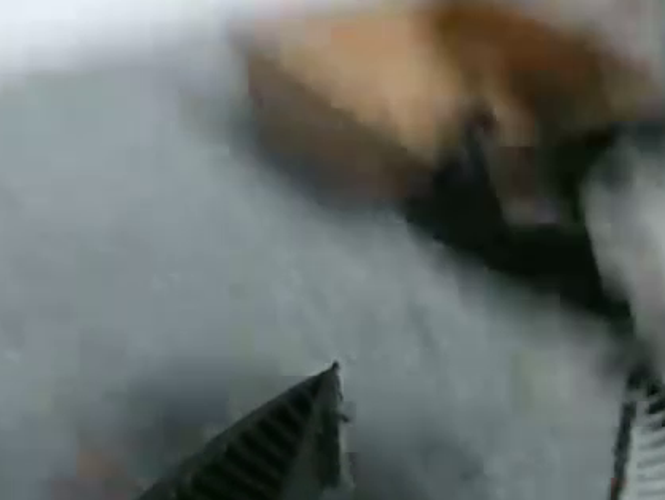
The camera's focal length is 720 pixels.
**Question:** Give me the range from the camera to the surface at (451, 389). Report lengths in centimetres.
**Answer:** 23.1 centimetres

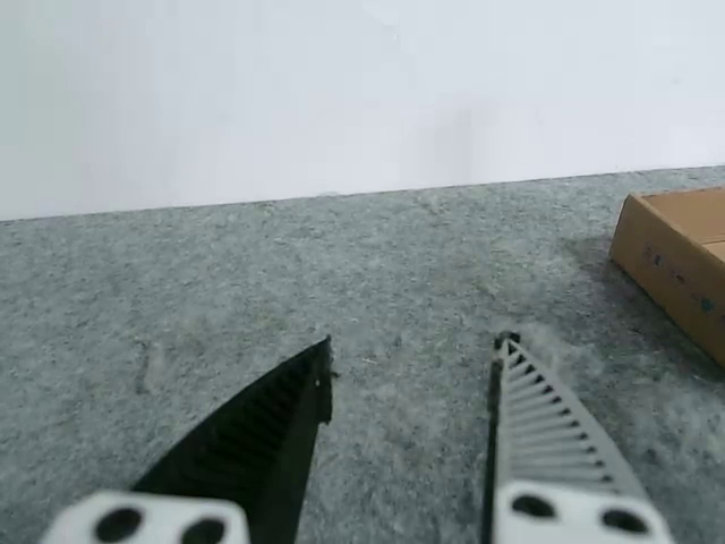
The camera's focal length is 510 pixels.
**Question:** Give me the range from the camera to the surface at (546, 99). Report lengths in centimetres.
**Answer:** 45.0 centimetres

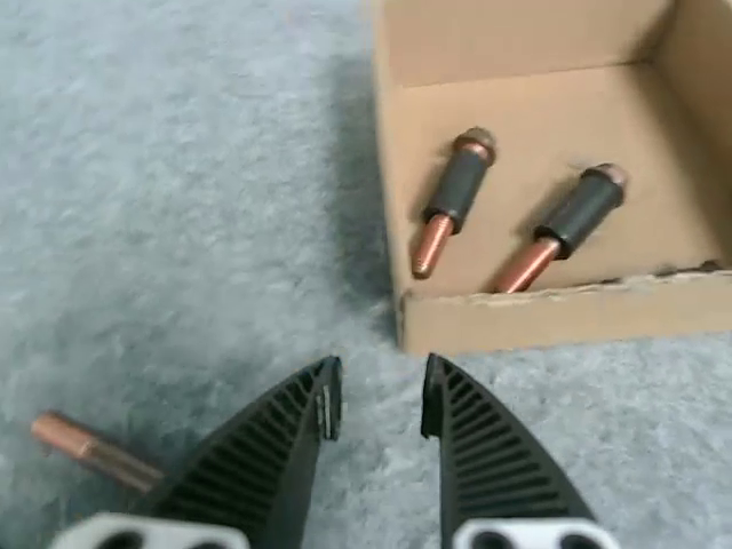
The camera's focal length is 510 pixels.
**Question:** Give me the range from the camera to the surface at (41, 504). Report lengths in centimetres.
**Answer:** 17.1 centimetres

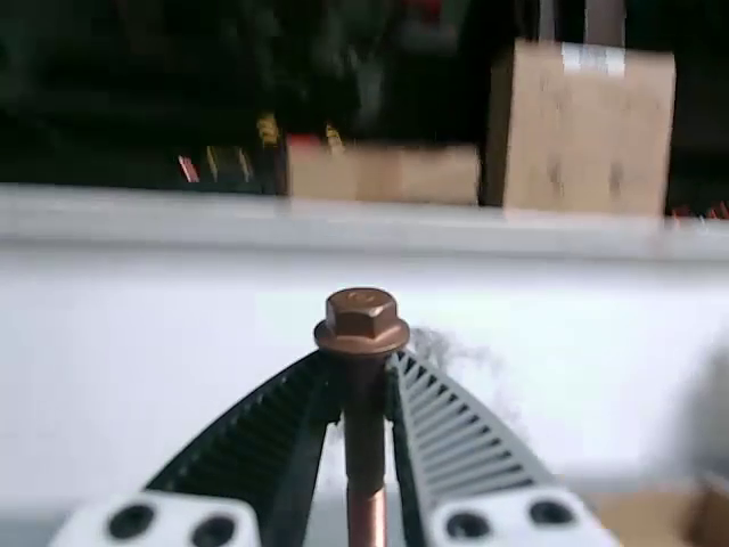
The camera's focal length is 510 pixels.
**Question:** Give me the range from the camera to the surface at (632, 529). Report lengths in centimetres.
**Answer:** 40.2 centimetres

